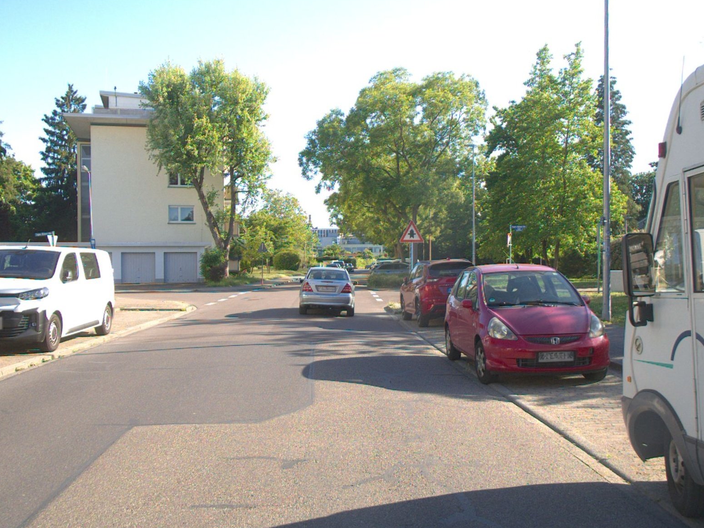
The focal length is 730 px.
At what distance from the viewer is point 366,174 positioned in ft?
160

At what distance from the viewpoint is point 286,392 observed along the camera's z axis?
29.5 feet

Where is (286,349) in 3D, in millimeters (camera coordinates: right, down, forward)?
(-1212, 1492, 13423)

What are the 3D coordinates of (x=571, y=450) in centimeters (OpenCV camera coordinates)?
(188, 152, 634)

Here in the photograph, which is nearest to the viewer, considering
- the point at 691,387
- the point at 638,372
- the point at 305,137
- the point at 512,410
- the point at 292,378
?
the point at 691,387

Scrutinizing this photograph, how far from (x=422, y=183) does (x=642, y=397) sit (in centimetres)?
4351

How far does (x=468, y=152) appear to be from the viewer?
185ft

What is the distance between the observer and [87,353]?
533 inches

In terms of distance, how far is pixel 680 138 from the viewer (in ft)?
14.4

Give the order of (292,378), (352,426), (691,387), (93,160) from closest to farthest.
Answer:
1. (691,387)
2. (352,426)
3. (292,378)
4. (93,160)

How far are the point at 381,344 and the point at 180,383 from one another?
18.3 ft

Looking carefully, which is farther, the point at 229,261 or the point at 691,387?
the point at 229,261

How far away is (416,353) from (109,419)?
6725mm

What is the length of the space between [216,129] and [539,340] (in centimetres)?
4556

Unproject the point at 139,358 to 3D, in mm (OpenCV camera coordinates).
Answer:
(-3660, 1547, 12528)

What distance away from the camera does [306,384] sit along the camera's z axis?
9.52 metres

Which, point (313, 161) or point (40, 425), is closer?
point (40, 425)

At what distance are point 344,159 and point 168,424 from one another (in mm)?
39047

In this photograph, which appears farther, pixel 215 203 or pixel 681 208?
pixel 215 203

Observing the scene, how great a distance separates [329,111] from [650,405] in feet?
149

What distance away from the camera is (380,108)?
48181mm

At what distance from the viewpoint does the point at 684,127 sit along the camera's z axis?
170 inches

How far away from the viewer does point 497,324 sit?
9.79 meters
